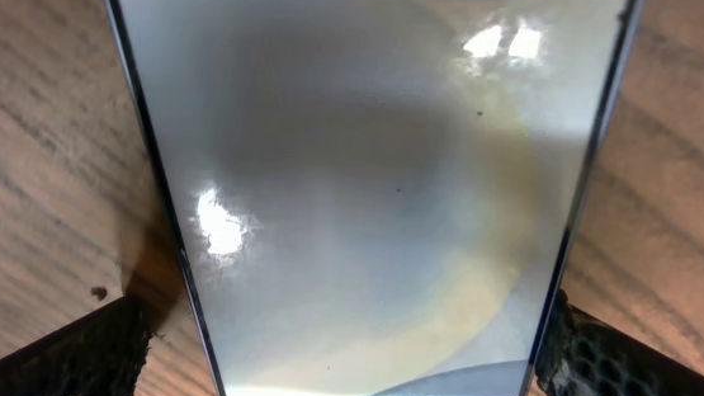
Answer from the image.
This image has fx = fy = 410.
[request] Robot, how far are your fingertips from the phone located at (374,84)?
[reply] 5.6 centimeters
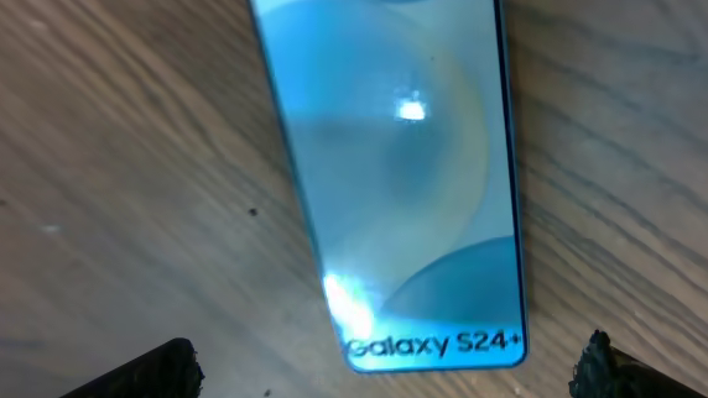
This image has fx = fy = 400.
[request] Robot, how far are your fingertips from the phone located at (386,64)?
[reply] 8.4 centimeters
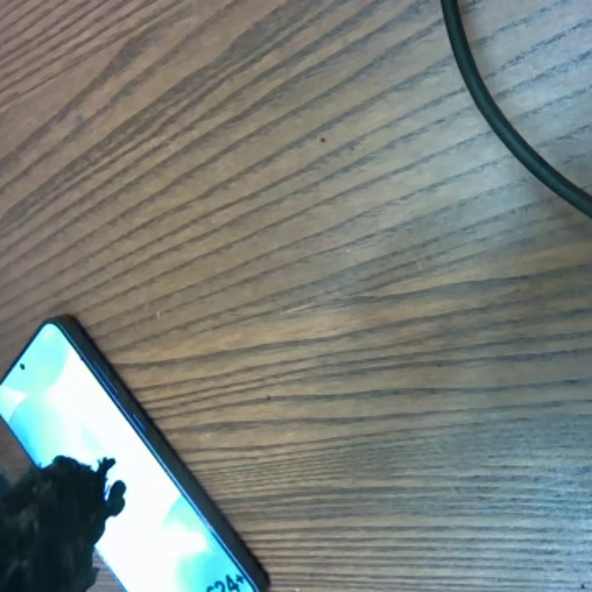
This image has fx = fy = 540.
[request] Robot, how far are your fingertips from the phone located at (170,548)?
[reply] 18.8 centimeters
